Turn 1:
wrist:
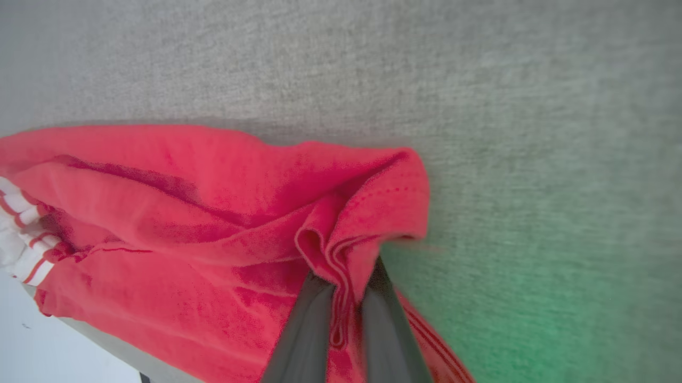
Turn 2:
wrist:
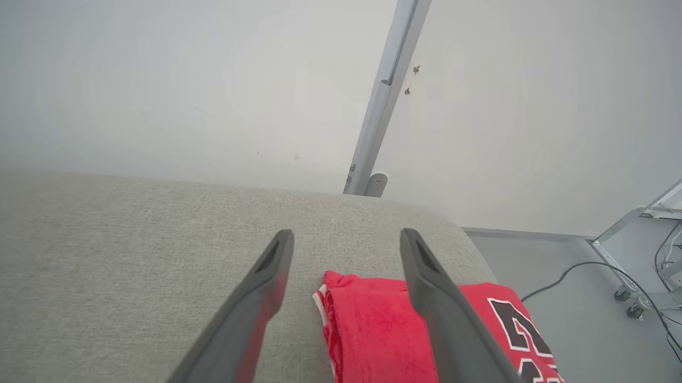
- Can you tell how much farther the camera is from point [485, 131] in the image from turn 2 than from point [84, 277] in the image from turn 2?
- around 47.5 cm
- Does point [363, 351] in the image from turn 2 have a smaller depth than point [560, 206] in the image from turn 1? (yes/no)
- no
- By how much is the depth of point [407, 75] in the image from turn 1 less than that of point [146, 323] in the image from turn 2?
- 11.5 cm
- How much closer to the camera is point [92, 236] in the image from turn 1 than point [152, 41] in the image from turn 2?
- 16.7 cm
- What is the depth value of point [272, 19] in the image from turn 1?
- around 8.3 cm
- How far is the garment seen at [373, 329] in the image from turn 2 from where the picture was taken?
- around 18.8 cm
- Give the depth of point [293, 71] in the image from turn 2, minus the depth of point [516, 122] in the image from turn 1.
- 35.0 cm
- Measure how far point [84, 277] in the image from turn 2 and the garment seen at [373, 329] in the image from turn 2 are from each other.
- around 22.7 cm
